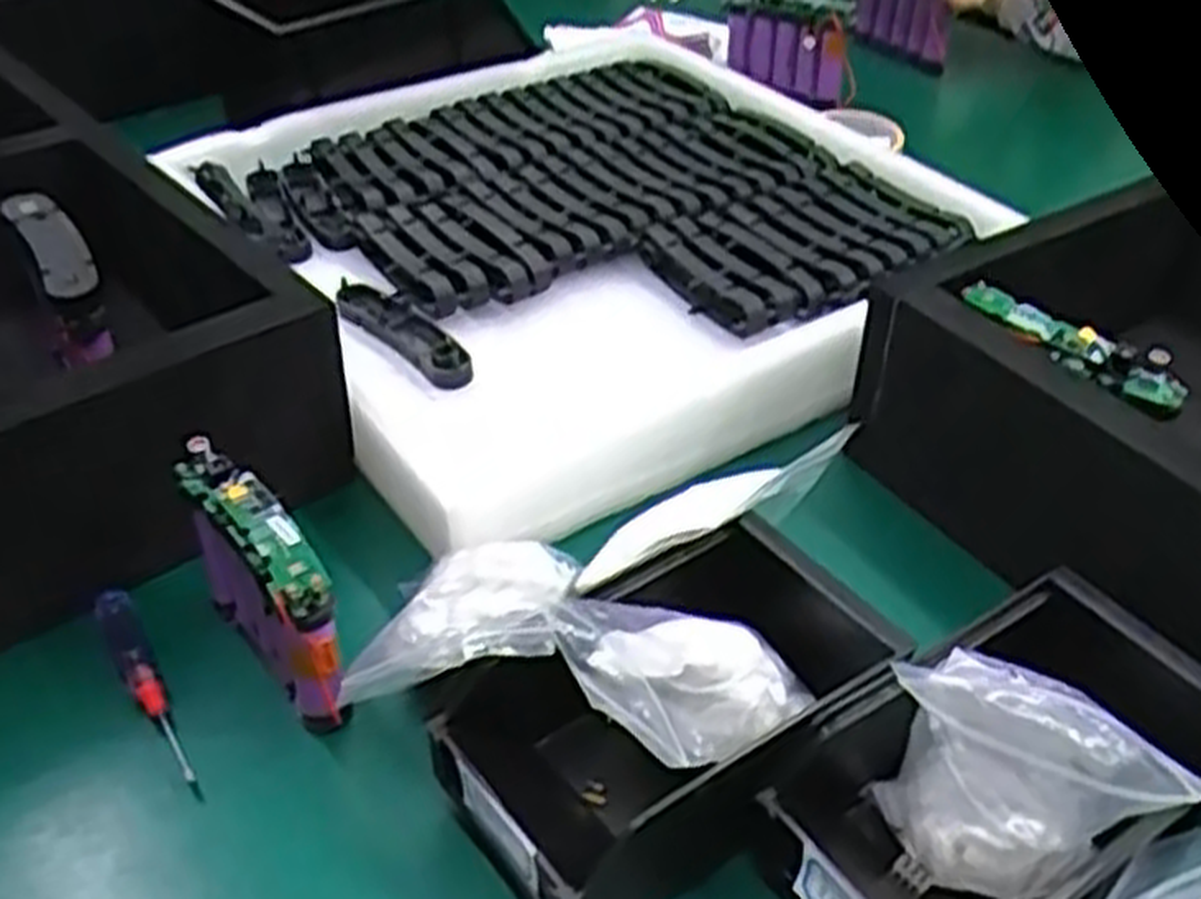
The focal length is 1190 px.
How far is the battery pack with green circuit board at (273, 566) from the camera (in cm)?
53.0
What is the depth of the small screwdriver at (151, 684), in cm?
54.0
